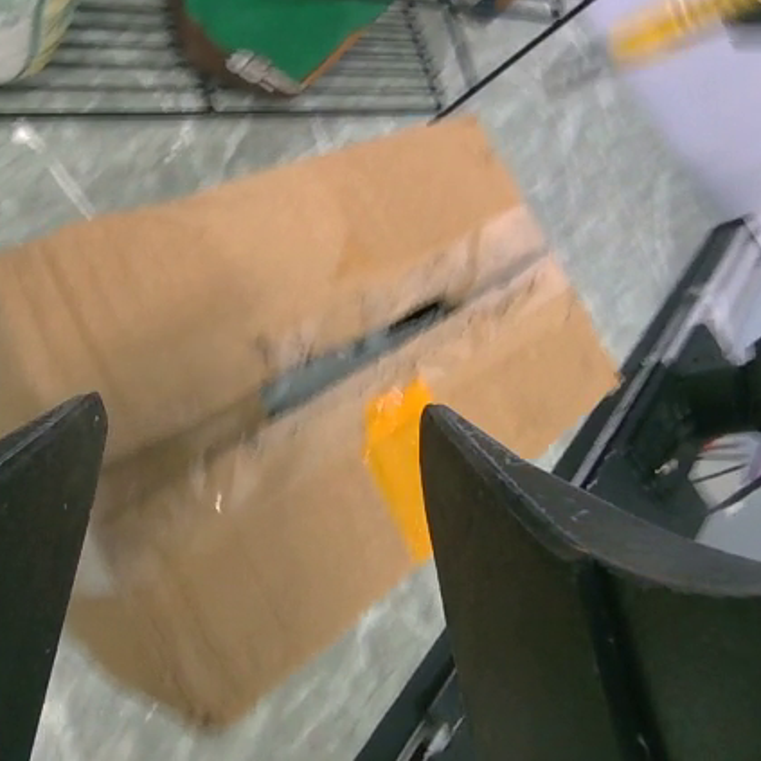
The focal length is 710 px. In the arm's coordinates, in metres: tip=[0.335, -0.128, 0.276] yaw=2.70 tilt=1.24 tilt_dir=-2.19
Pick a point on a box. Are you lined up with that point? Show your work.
Box: pixel (247, 531)
Spot straight below the gripper: (146, 462)
Offset right in the image ≈ 0.035 m
Offset up in the image ≈ -0.020 m
Image right, in the arm's axes = (cos(yaw), sin(yaw)) = (cos(2.70), sin(2.70)) = (-0.904, 0.427)
Image up, in the arm's axes = (-sin(yaw), cos(yaw)) = (-0.427, -0.904)
Move = offset right × image right + offset up × image up = 0.035 × (-0.904, 0.427) + (-0.020) × (-0.427, -0.904) = (-0.023, 0.033) m
New position = tip + move = (0.335, -0.128) + (-0.023, 0.033) = (0.312, -0.095) m
Distance to move = √((-0.023)² + 0.033²) = 0.040 m
Lined up (within 0.02 m)? 0.040 ≥ 0.02, so no
